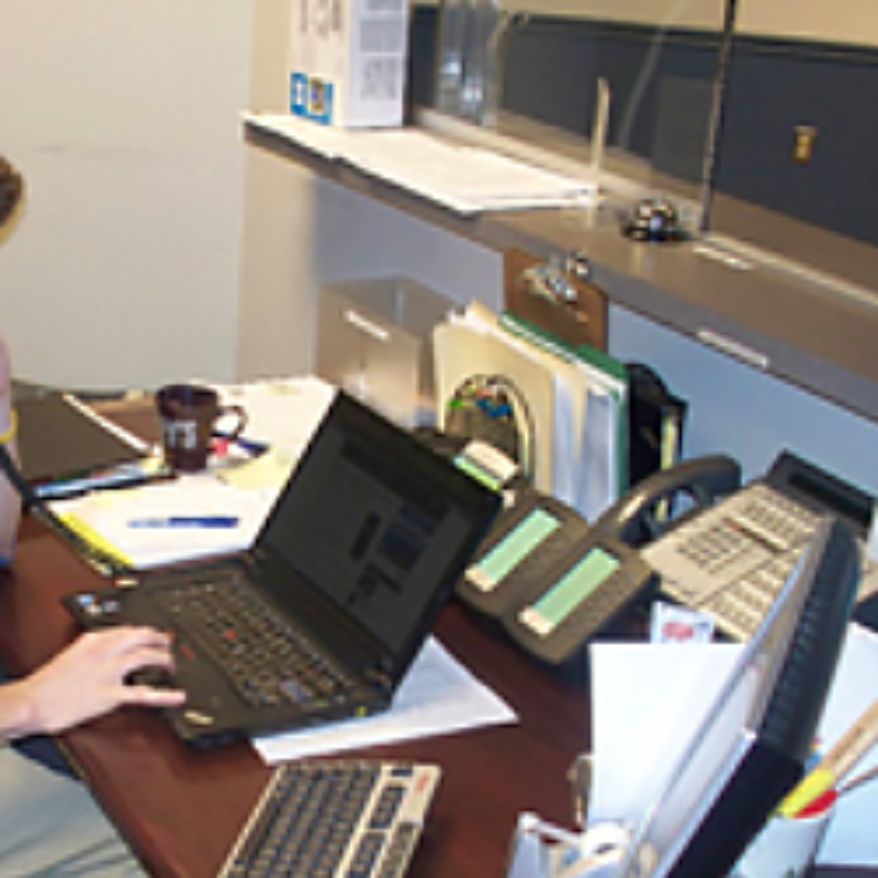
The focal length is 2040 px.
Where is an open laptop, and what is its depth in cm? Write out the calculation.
Location: (313, 585)
Opposite edges: (173, 715), (459, 470)
Apparent span = √((459 − 173)² + (715 − 470)²) = 377 px
Physical span ≈ 42.3 cm
Depth = focal length × physical span ÷ apparent span = 2040 × 42.3 ÷ 377 = 228.9 cm
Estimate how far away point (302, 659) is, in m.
2.264
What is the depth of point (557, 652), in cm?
225.1
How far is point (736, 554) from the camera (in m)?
2.275
